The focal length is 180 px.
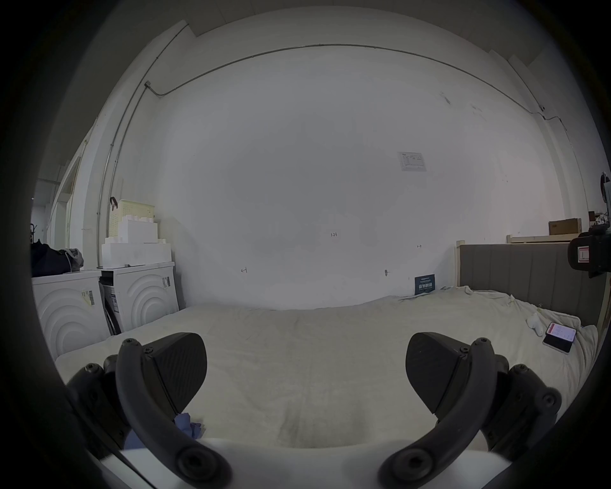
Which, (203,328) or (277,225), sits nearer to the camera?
(203,328)

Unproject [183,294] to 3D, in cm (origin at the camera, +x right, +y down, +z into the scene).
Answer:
(-105.3, 42.3, 128.6)

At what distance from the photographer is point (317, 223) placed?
3.886 ft

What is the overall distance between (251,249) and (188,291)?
70.2 cm

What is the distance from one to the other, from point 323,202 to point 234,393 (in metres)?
1.120

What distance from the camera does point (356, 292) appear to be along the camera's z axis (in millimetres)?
1151

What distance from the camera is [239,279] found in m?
1.232

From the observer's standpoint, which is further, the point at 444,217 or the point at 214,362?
the point at 444,217

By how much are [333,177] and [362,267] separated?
640 millimetres

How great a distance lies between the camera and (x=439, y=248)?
1.098 metres

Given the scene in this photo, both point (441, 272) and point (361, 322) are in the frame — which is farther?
point (441, 272)

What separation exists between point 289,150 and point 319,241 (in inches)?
27.81

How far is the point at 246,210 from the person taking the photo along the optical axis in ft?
4.047

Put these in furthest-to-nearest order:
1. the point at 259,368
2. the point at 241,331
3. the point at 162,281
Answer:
the point at 162,281 → the point at 241,331 → the point at 259,368

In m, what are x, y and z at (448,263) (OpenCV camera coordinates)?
(1.076, 0.136, 1.086)

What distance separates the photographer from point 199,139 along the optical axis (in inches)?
51.08

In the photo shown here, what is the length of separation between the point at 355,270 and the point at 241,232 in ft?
2.718

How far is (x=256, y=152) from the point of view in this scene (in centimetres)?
123.5

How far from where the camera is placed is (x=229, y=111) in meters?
1.273

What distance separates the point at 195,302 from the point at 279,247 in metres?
0.875

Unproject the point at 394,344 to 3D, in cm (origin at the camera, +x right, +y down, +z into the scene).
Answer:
(32.1, 36.3, 54.4)

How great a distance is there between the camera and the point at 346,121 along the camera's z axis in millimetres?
1171

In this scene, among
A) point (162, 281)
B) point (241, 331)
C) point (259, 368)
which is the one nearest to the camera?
point (259, 368)
